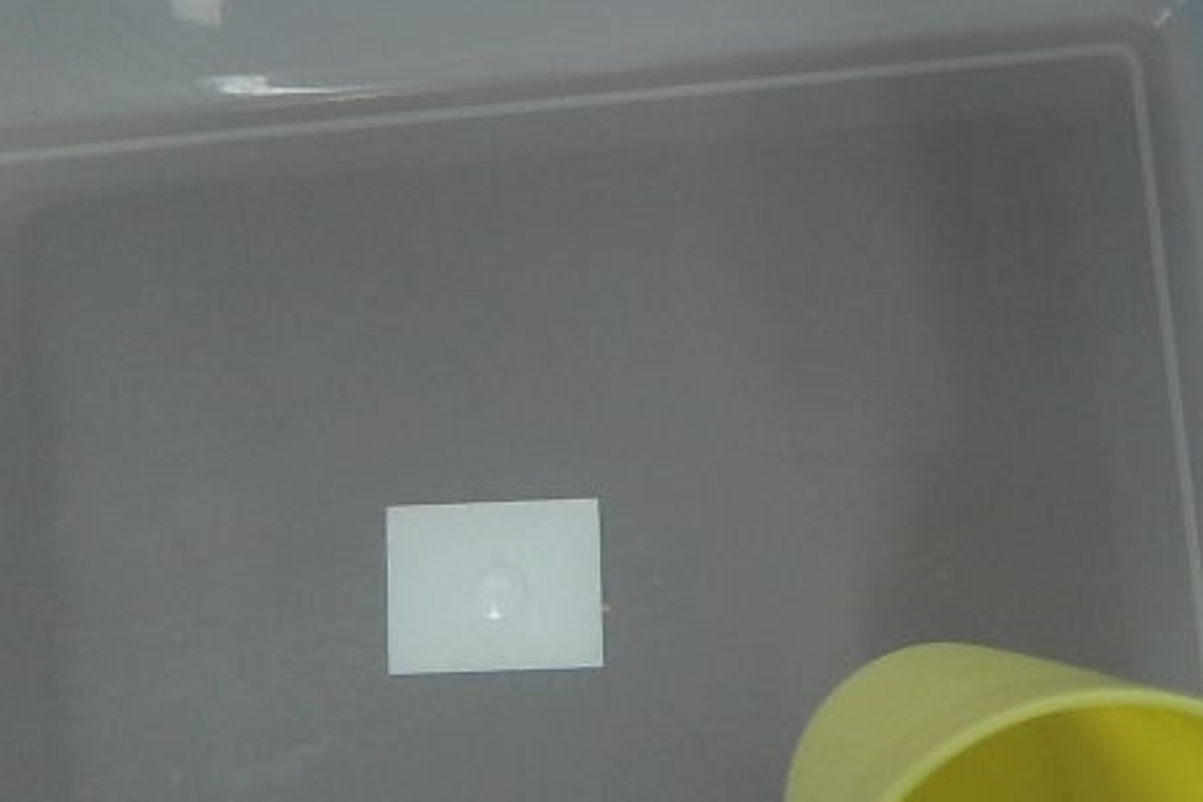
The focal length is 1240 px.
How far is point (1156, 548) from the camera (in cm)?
25.3
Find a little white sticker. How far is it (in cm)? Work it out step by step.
Location: (489, 580)
Edge pixels: (389, 589), (601, 583)
Span in the image = √((601 - 389)² + (589 - 583)²) = 212 px
True span ≈ 4.5 cm
Distance = focal length × true span / span in the image = 1240 × 4.5 / 212 = 26.3 cm
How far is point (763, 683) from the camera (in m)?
0.254
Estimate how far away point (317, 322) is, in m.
0.265
